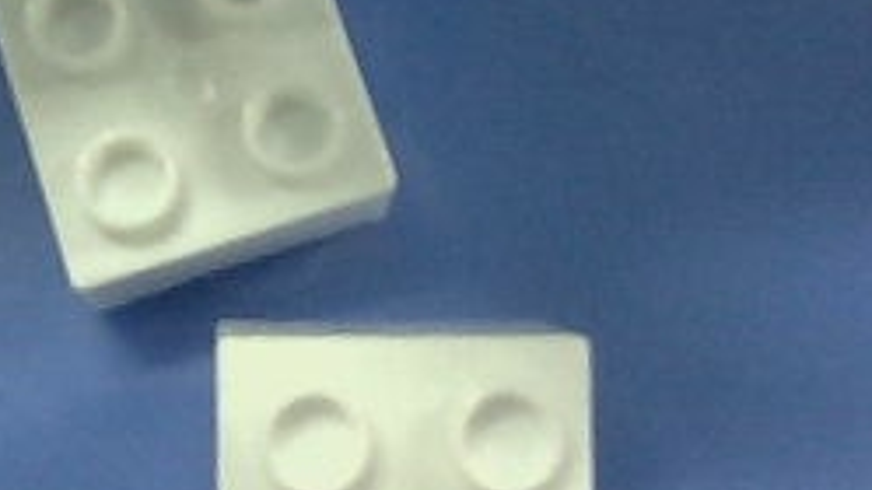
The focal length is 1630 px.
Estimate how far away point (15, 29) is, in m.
0.150
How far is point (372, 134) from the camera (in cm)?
15.1
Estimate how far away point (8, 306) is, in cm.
16.7
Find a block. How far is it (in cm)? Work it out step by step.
Position in the image: (176, 50)
Endpoints: (31, 146), (348, 47)
Apparent size = √((348 - 31)² + (146 - 47)²) = 332 px
True size ≈ 3.1 cm
Depth = focal length × true size / apparent size = 1630 × 3.1 / 332 = 15.2 cm
